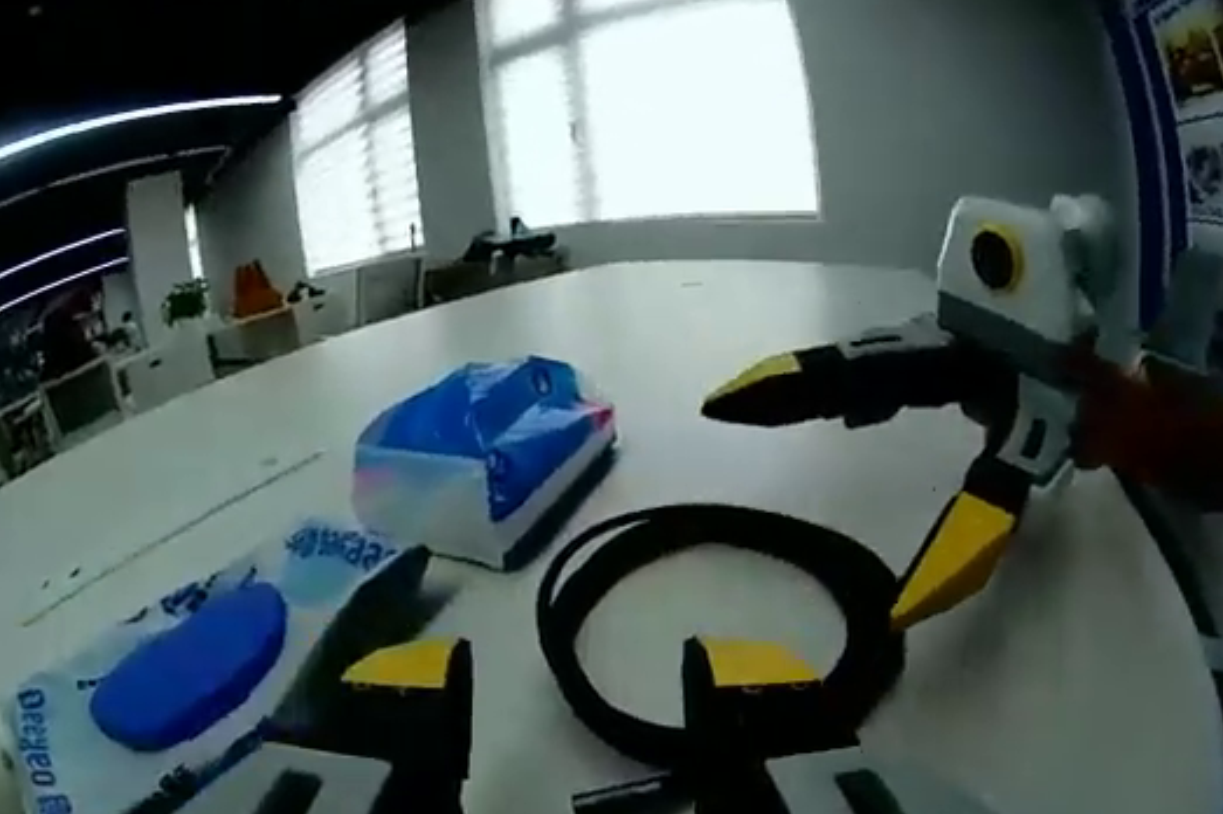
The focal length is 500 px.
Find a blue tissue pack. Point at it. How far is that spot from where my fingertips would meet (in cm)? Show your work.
Where the fingertips would meet: pixel (579, 604), depth ≈ 12.4 cm
Blue tissue pack: pixel (480, 461), depth ≈ 20.5 cm
Ahead = object depth − fingertip depth = 20.5 − 12.4 = 8.1 cm
Right of the fingertips ≈ -4.3 cm
Down from the fingertips ≈ -3.0 cm
Distance = √(ahead² + right² + down²) = √(8.1² + (-4.3)² + (-3.0)²) = 9.6 cm
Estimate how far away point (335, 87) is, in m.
3.108
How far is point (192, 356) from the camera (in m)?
2.408
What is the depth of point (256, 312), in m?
2.671
